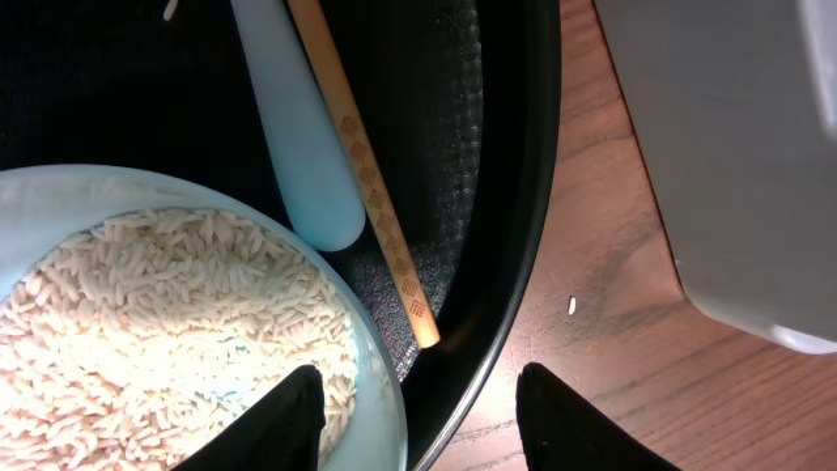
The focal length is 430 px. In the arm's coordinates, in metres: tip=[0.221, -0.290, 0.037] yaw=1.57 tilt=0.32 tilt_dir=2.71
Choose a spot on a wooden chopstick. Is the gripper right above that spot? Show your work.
Wooden chopstick: pixel (420, 312)
Where the gripper would land: (401, 321)
Offset right in the image ≈ 0.005 m
Offset up in the image ≈ 0.004 m
Image right, in the arm's axes = (cos(yaw), sin(yaw)) = (cos(1.57), sin(1.57)) = (0.001, 1.000)
Image up, in the arm's axes = (-sin(yaw), cos(yaw)) = (-1.000, 0.001)
Move = offset right · image right + offset up · image up = 0.005 · (0.001, 1.000) + 0.004 · (-1.000, 0.001) = (-0.004, 0.005) m
Goal = tip + move = (0.221, -0.290) + (-0.004, 0.005) = (0.217, -0.285) m
Distance to move = √((-0.004)² + 0.005²) = 0.006 m
Lined up (within 0.02 m)? 0.006 < 0.02, so yes
